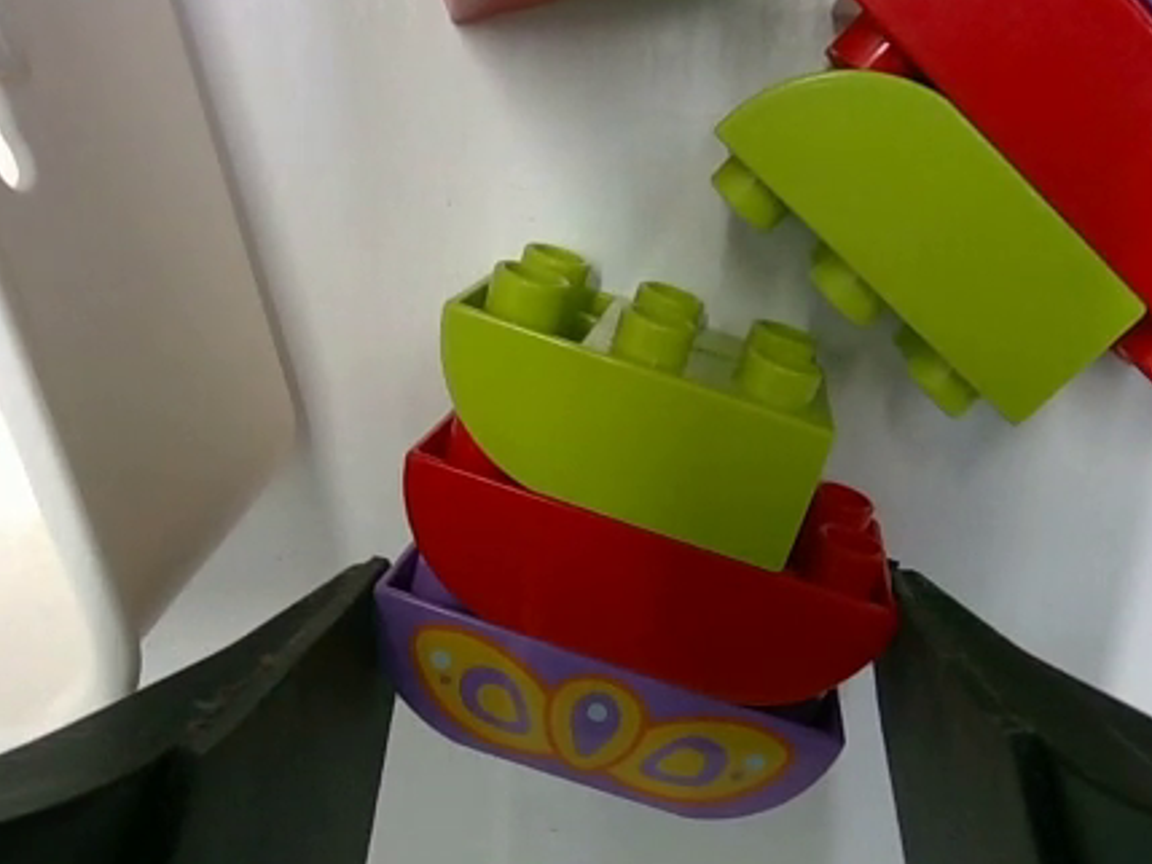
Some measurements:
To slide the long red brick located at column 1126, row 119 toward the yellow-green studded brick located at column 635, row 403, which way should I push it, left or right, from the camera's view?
left

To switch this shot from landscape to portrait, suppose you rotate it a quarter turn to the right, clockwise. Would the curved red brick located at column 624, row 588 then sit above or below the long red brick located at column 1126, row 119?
above

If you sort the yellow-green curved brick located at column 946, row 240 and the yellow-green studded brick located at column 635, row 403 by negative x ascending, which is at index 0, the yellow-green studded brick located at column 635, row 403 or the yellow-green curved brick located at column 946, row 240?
the yellow-green curved brick

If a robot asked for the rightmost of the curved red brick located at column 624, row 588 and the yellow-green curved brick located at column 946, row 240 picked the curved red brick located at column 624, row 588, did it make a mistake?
yes

